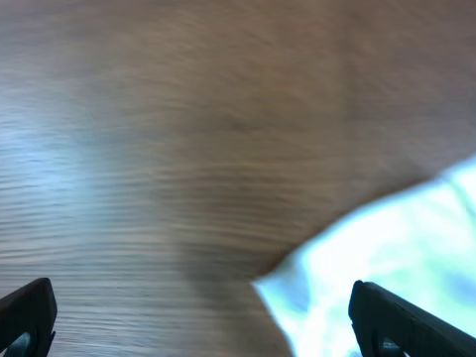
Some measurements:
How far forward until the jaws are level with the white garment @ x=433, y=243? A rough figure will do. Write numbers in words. Three centimetres.
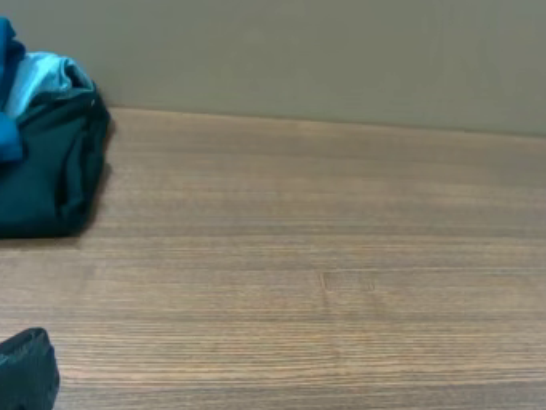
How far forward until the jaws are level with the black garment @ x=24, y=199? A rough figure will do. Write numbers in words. Twenty-five centimetres.
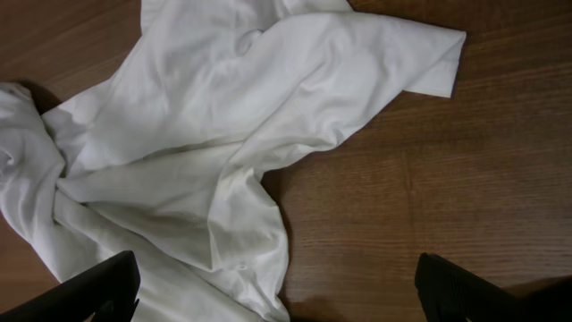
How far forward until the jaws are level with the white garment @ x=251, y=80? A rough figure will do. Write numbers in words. Eighteen centimetres.
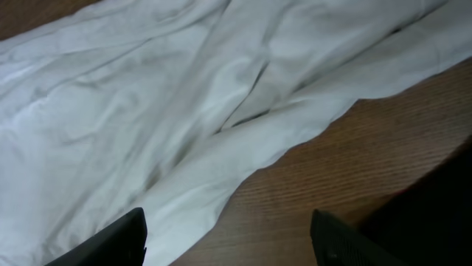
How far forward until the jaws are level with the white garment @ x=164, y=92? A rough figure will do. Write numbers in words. Thirteen centimetres.
